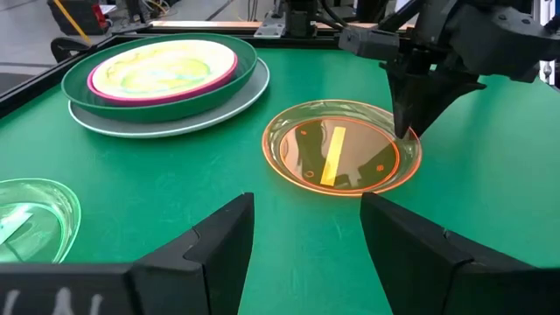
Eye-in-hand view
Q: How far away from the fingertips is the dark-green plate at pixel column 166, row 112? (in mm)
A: Estimated at 251 millimetres.
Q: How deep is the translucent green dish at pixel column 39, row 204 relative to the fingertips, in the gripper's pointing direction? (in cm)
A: Still 11.8 centimetres.
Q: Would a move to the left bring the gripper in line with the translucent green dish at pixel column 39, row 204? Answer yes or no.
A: Yes
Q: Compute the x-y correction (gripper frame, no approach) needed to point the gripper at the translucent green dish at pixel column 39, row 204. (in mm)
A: You'd move 220 millimetres to the left and 63 millimetres down.
